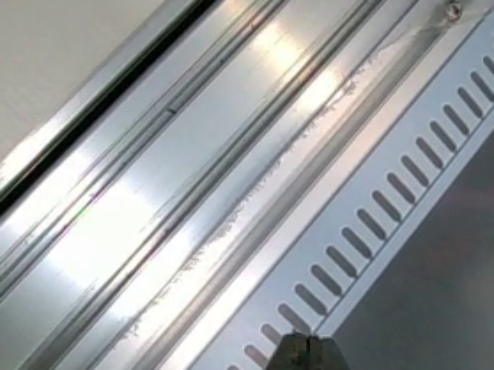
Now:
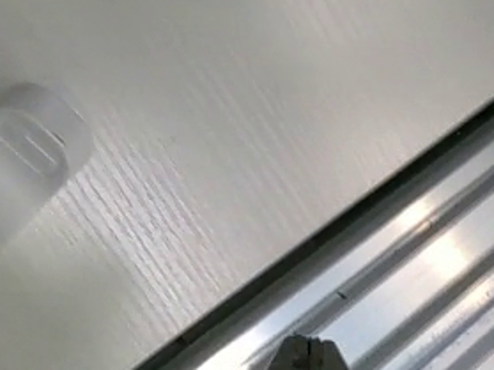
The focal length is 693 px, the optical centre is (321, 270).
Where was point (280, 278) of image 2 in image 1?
[99, 93]
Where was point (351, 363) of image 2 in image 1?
[196, 168]
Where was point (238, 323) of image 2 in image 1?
[62, 141]
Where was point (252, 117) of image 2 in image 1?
out of view
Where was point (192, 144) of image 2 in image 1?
out of view
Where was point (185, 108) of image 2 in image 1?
out of view
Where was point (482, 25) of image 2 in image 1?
out of view
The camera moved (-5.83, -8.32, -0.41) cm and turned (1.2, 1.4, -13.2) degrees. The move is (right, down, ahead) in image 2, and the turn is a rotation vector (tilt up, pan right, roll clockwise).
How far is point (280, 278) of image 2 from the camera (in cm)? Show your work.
In image 1: (99, 93)
Lens distortion: small
Without the rotation = (99, 93) rotated by (-1.2, -1.4, 13.2) degrees = (127, 59)
Disparity in y = 59 - 278 = -219 px
Pixels from centre = 59 - 270 = -211 px
Depth = (focal length * move down - pixels from centre * move ahead) / disparity = (693 * (-8.32) - (-211) * (-0.41)) / (-219) = (-5765.76 - 86.51) / (-219) = -5852.27 / (-219) = 26.7 cm
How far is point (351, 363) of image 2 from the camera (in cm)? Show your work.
In image 1: (196, 168)
Lens distortion: small
Without the rotation = (196, 168) rotated by (-1.2, -1.4, 13.2) degrees = (204, 154)
Disparity in y = 154 - 363 = -209 px
Pixels from centre = 154 - 270 = -116 px
Depth = (focal length * move down - pixels from centre * move ahead) / disparity = (693 * (-8.32) - (-116) * (-0.41)) / (-209) = (-5765.76 - 47.56) / (-209) = -5813.32 / (-209) = 27.8 cm
